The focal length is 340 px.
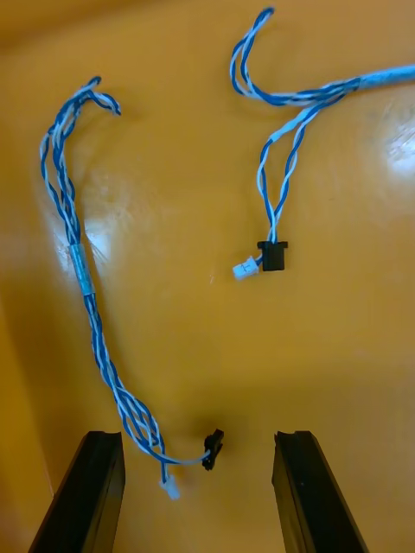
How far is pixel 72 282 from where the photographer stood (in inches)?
5.36

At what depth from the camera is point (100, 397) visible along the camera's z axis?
139 mm

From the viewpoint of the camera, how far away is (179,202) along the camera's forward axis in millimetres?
129

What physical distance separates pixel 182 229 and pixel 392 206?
0.076m

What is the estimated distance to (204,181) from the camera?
0.127 m

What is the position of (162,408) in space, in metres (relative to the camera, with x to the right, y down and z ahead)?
(-0.015, 0.053, 0.137)

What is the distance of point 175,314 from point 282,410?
0.056 m

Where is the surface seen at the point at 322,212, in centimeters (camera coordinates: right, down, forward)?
(4.4, -2.3, 12.3)

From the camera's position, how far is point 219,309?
0.131 meters

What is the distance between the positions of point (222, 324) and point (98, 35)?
0.385 ft

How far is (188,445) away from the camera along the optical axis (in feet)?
0.449

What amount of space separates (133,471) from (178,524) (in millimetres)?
29

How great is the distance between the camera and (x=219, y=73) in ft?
0.402

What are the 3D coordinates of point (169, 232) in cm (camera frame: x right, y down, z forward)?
(-1.1, -1.6, 13.0)

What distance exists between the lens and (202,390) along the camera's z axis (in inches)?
5.28

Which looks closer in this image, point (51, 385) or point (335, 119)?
point (335, 119)

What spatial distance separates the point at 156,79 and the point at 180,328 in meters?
0.094

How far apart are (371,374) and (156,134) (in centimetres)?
12.1

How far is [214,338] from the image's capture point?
0.432 feet
